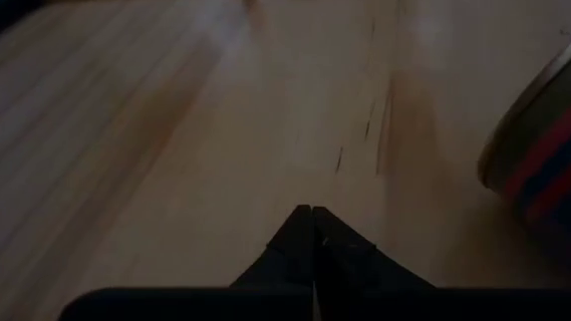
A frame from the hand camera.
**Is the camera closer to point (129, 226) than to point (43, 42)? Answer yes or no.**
Yes.

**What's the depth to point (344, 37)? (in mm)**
212 millimetres.

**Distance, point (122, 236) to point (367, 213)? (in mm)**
104 millimetres.

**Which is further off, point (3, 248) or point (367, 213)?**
Point (3, 248).

